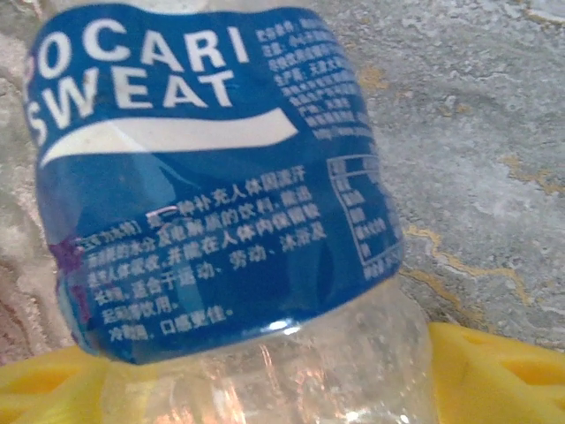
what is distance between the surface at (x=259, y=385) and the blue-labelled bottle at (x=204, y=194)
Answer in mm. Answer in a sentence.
A string stretched from the surface at (x=259, y=385) to the blue-labelled bottle at (x=204, y=194) would measure 42 millimetres.

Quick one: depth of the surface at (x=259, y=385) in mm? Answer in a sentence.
The depth at the surface at (x=259, y=385) is 72 millimetres.

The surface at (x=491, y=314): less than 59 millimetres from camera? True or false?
False.

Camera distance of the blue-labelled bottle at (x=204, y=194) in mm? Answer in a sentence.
Looking through the camera, the blue-labelled bottle at (x=204, y=194) is about 58 millimetres away.

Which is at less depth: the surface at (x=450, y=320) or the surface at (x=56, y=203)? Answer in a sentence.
Comparing the surface at (x=450, y=320) and the surface at (x=56, y=203), the smaller distance from the camera belongs to the surface at (x=56, y=203).

